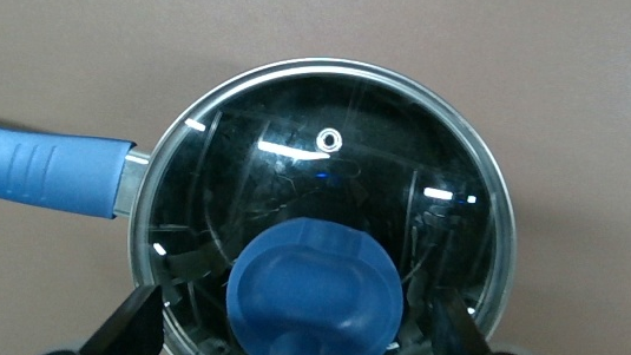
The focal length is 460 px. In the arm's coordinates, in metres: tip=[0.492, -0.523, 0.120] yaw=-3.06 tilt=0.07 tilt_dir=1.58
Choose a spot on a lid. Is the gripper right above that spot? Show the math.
Lid: pixel (339, 144)
Spot straight below the gripper: (299, 295)
Error right in the image ≈ 0.015 m
Error up in the image ≈ 0.047 m
Image right, in the arm's axes = (cos(yaw), sin(yaw)) = (cos(-3.06), sin(-3.06)) = (-0.997, -0.082)
Image up, in the arm's axes = (-sin(yaw), cos(yaw)) = (0.082, -0.997)
Move = error right · image right + error up · image up = 0.015 · (-0.997, -0.082) + 0.047 · (0.082, -0.997) = (-0.011, -0.048) m
Target = tip + move = (0.492, -0.523) + (-0.011, -0.048) = (0.481, -0.571) m
Length of the move = √((-0.011)² + (-0.048)²) = 0.049 m
Lined up (within 0.02 m)? 0.049 ≥ 0.02, so no
